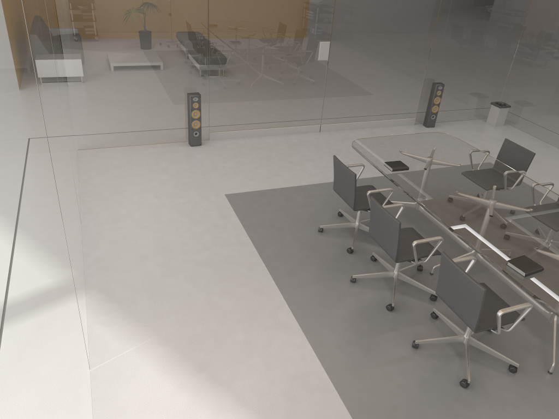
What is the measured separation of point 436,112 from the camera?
775 centimetres

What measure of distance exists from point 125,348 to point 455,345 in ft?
7.96

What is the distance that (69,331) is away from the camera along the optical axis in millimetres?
2194

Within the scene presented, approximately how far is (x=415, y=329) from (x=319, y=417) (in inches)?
45.3

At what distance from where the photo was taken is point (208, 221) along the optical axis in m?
4.93

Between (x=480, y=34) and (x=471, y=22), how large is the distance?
0.91ft

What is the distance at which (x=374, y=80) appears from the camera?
725cm

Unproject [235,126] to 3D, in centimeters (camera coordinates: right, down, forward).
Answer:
(-63, -116, 680)

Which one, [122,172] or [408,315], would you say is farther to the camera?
[122,172]

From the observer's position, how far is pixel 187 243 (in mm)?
4583

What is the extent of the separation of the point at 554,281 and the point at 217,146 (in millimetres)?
4510

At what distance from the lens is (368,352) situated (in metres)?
3.53

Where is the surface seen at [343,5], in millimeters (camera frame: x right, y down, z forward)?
(853, -2734, 6490)

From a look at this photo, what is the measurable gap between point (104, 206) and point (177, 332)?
2.05 meters

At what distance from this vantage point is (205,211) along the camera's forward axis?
5.10 meters

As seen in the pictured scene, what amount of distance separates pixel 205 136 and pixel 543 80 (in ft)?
17.4

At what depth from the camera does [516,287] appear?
4.08m

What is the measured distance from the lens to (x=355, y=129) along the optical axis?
754 cm

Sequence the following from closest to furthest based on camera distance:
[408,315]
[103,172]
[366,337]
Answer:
[366,337]
[408,315]
[103,172]

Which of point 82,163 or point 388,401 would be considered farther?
point 82,163

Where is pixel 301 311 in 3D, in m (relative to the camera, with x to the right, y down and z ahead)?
(0.18, 0.82, 3.86)

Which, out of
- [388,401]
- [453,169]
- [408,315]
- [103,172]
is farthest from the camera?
[103,172]
